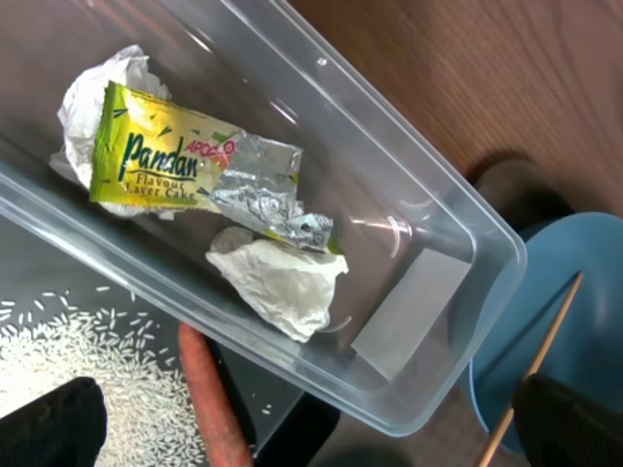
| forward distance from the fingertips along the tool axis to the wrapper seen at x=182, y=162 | 15.5 centimeters |
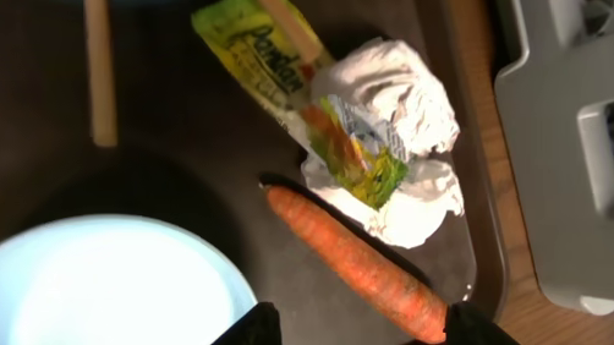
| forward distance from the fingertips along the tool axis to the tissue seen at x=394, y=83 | 12.4 centimeters |
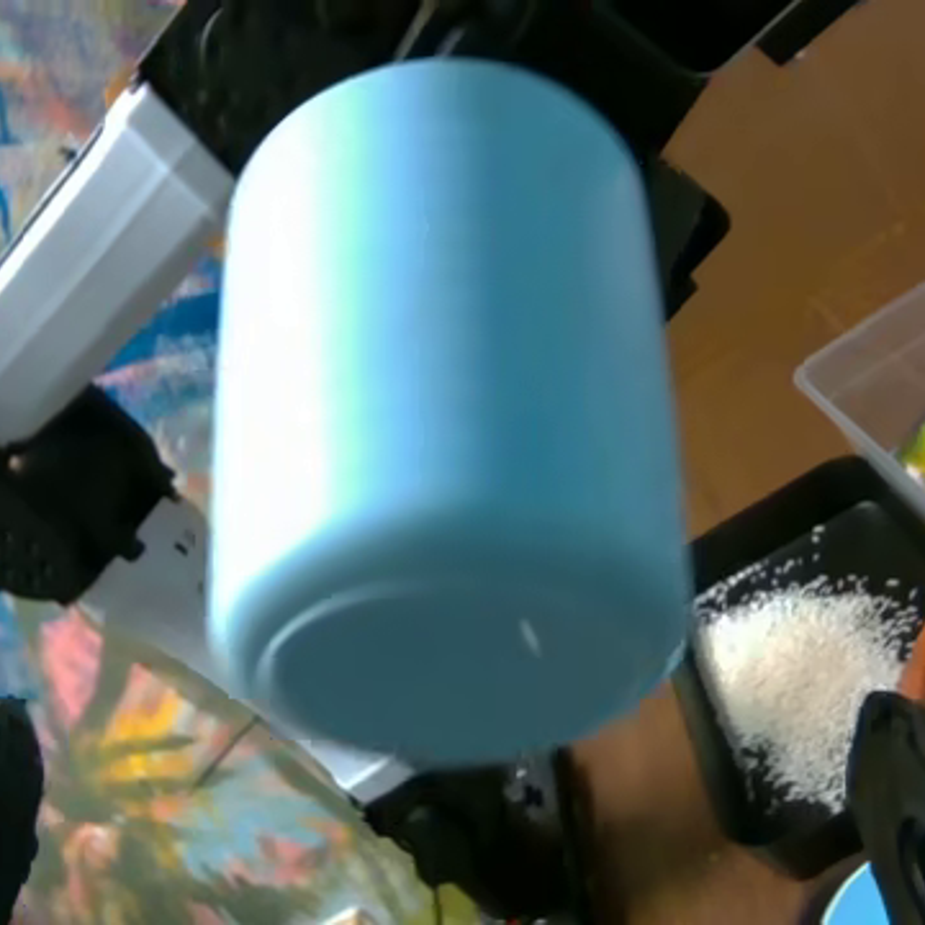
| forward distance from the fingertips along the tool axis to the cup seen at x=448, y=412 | 1.1 centimeters |
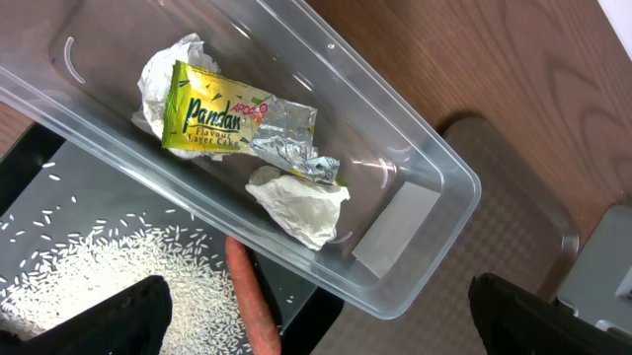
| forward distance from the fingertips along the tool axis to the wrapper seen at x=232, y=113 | 15.8 centimeters |
